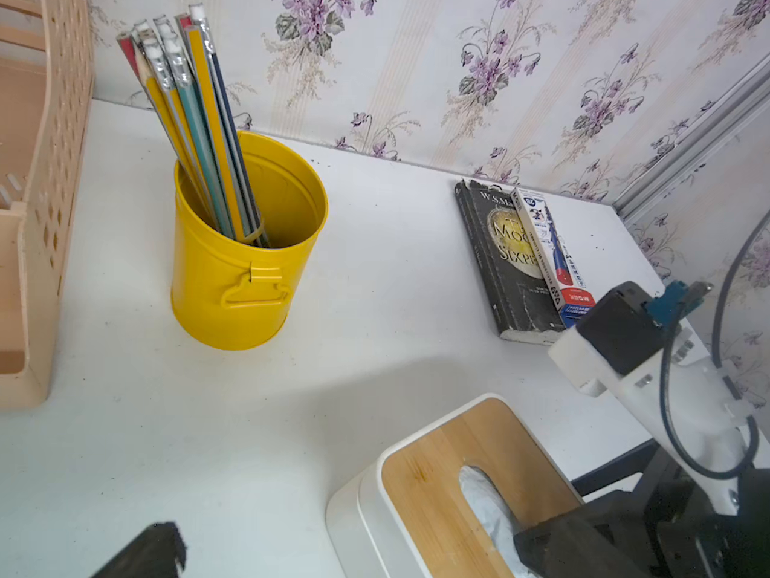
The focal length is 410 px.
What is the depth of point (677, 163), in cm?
70.8
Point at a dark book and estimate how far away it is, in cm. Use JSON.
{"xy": [523, 307], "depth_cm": 45.0}
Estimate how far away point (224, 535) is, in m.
0.248
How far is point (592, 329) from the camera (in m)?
0.187
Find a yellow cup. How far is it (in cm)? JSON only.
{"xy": [232, 289], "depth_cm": 24.2}
